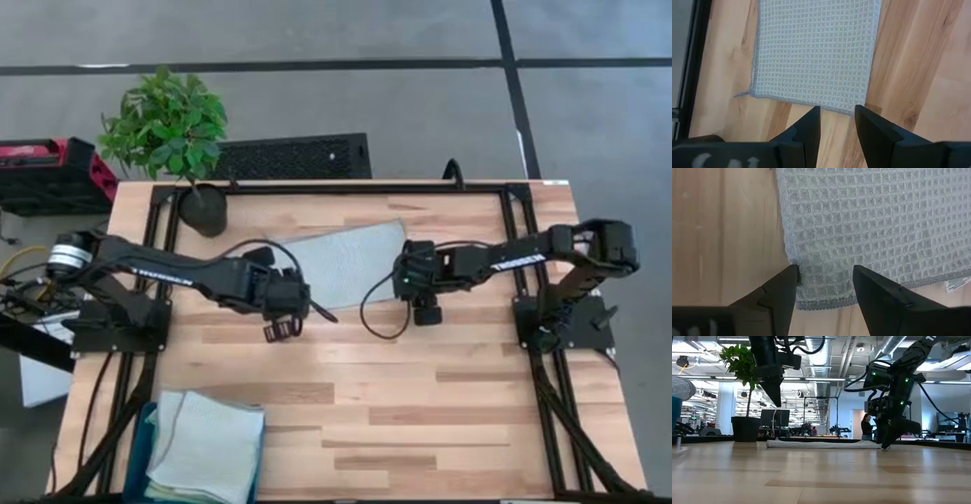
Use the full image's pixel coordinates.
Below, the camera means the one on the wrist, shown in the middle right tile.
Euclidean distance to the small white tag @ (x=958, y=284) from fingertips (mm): 126
